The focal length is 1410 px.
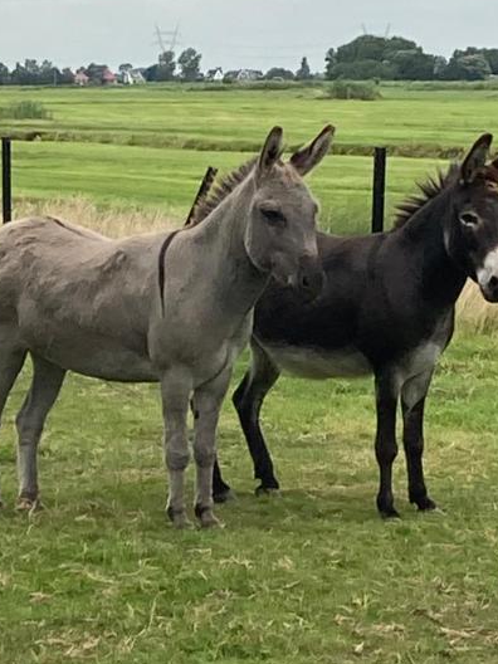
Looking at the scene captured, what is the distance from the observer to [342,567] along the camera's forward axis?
22.3 ft

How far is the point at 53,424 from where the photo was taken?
1011 centimetres

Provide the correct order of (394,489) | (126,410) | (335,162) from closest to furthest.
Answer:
(394,489)
(126,410)
(335,162)

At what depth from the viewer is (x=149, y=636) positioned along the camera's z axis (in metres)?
5.81

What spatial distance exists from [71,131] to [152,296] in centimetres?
4616

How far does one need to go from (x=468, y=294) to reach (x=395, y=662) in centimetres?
857

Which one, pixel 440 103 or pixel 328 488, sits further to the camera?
pixel 440 103

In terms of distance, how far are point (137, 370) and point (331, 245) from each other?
59.0 inches

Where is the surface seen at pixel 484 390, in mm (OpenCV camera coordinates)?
(1889, 468, 11331)

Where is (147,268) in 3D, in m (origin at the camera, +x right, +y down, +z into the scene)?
(-0.53, -0.34, 7.47)

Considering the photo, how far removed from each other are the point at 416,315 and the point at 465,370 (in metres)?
4.52

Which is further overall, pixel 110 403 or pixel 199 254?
pixel 110 403

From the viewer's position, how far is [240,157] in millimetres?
37308

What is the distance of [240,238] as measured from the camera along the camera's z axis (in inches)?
283

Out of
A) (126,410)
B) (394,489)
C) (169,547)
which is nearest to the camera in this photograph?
(169,547)

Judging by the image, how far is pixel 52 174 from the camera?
127ft

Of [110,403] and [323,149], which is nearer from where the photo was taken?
[323,149]

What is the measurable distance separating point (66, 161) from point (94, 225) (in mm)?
25559

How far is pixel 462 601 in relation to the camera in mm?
6310

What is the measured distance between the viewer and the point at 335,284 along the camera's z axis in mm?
8007

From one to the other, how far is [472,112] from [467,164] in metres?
56.2

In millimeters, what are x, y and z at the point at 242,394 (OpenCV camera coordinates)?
(-42, 377, 8604)

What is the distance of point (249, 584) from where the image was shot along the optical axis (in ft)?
21.2
